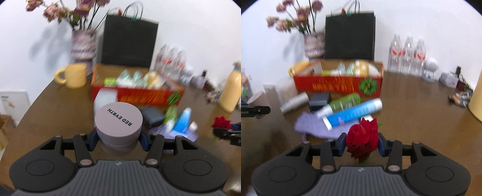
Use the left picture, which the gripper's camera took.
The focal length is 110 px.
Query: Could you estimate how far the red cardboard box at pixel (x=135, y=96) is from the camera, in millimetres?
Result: 347
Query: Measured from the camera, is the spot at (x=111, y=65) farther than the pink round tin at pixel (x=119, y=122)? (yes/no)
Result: Yes
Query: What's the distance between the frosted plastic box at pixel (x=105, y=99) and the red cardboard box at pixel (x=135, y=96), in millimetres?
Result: 142
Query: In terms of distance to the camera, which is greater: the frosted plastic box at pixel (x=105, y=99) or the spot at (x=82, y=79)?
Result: spot at (x=82, y=79)
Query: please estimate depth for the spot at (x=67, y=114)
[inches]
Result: 11.4
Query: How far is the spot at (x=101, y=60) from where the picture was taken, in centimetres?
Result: 50.5
